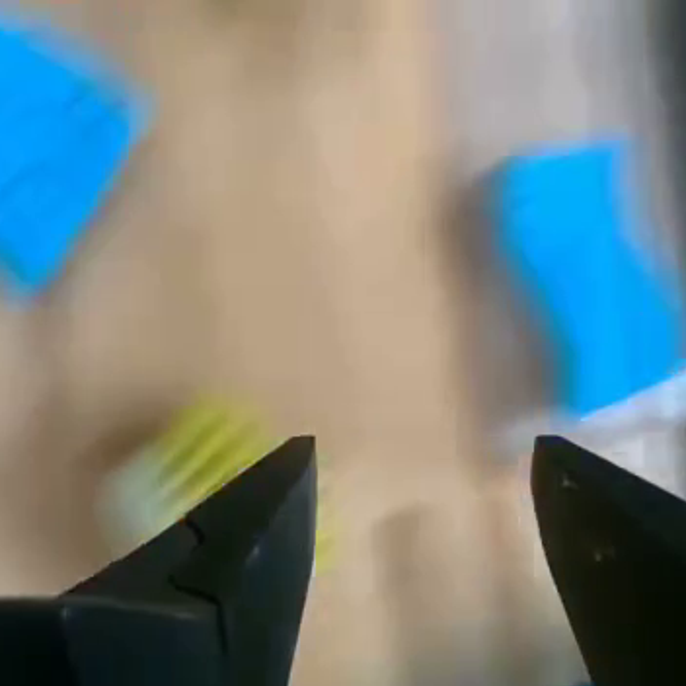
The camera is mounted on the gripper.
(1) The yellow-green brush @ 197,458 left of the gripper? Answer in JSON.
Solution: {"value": true}
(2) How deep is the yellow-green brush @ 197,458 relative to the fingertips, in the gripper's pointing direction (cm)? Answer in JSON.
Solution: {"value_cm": 6.2}
